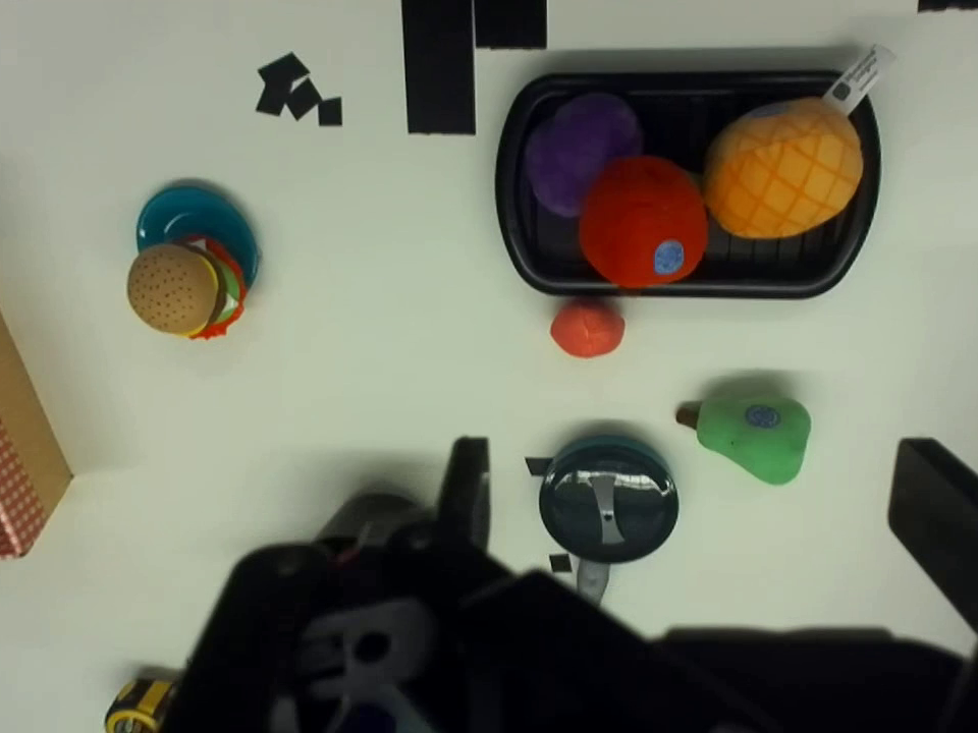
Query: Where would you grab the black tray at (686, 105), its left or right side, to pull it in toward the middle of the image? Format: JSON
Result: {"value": "left"}
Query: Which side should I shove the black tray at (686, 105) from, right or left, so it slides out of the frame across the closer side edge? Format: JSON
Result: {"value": "left"}
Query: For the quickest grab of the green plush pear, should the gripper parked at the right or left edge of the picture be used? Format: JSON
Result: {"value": "right"}
